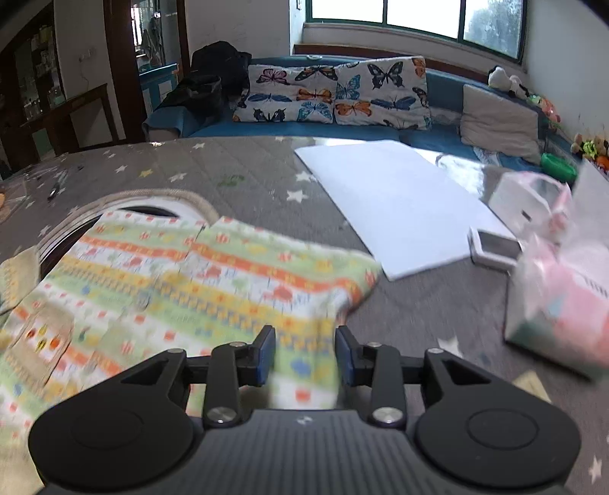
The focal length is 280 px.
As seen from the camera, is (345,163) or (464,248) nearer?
(464,248)

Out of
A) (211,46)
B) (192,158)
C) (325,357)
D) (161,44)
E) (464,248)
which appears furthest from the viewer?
(161,44)

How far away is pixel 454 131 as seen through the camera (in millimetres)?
1538

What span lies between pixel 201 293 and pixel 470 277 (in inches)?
9.11

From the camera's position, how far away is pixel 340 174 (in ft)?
1.135

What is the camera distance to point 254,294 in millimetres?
207

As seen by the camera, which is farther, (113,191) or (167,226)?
(113,191)

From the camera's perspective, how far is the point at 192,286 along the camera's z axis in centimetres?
21.7

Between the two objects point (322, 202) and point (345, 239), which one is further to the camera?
point (322, 202)

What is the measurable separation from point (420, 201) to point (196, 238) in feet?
0.818

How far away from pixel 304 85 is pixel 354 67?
1.097 ft

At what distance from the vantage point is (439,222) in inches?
10.98

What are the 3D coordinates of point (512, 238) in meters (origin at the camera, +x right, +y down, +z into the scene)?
(0.224, -0.028, 0.243)

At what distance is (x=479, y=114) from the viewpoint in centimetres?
137.3

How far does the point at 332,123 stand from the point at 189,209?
1.426 metres

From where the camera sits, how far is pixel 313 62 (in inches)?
58.15

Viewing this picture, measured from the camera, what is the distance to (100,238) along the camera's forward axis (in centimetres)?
26.8

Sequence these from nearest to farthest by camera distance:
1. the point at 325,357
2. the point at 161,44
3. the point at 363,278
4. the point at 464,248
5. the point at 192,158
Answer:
the point at 325,357 < the point at 363,278 < the point at 464,248 < the point at 192,158 < the point at 161,44

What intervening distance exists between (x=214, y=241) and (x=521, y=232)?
329mm

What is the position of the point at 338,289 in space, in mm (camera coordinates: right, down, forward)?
(24, 19, 205)

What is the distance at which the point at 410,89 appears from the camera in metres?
1.400

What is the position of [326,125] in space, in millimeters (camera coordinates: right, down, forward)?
(116, -772, 1442)

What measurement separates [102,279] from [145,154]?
32.3 centimetres
